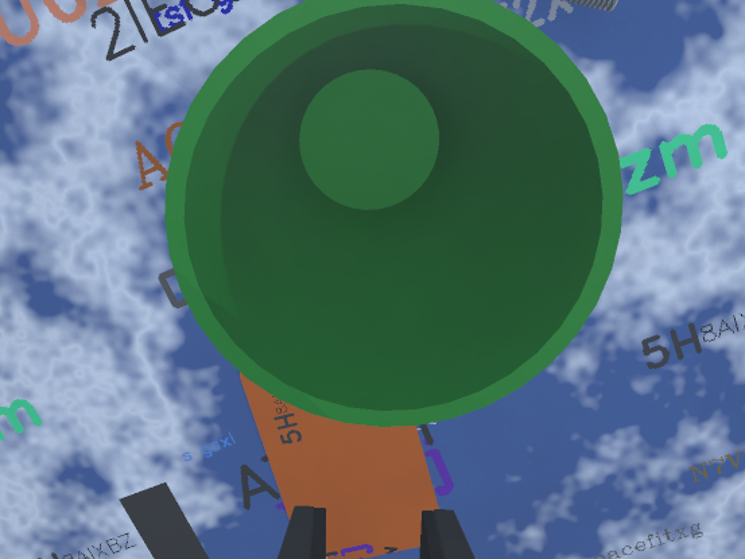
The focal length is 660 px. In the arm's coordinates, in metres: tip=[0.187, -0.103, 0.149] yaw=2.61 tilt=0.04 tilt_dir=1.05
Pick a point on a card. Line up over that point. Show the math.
Card: pixel (346, 476)
Where the gripper would land: (362, 337)
Error right in the picture ≈ -0.004 m
Error up in the picture ≈ -0.053 m
Picture right, in the arm's axes = (cos(yaw), sin(yaw)) = (cos(2.61), sin(2.61)) = (-0.862, 0.507)
Picture up, in the arm's axes = (-sin(yaw), cos(yaw)) = (-0.507, -0.862)
Move = error right × picture right + error up × picture up = -0.004 × (-0.862, 0.507) + (-0.053) × (-0.507, -0.862) = (0.030, 0.044) m
Target = tip + move = (0.187, -0.103) + (0.030, 0.044) = (0.217, -0.059) m
Length of the move = √(0.030² + 0.044²) = 0.053 m
Lined up already (within 0.02 m)? 0.053 ≥ 0.02, so no
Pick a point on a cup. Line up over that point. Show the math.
Cup: pixel (394, 204)
Where the gripper would land: (362, 337)
Error right in the picture ≈ 0.009 m
Error up in the picture ≈ 0.047 m
Picture right, in the arm's axes = (cos(yaw), sin(yaw)) = (cos(2.61), sin(2.61)) = (-0.862, 0.507)
Picture up, in the arm's axes = (-sin(yaw), cos(yaw)) = (-0.507, -0.862)
Move = error right × picture right + error up × picture up = 0.009 × (-0.862, 0.507) + 0.047 × (-0.507, -0.862) = (-0.032, -0.036) m
Target = tip + move = (0.187, -0.103) + (-0.032, -0.036) = (0.155, -0.139) m
Length of the move = √((-0.032)² + (-0.036)²) = 0.048 m
Lined up already (within 0.02 m)? 0.048 ≥ 0.02, so no
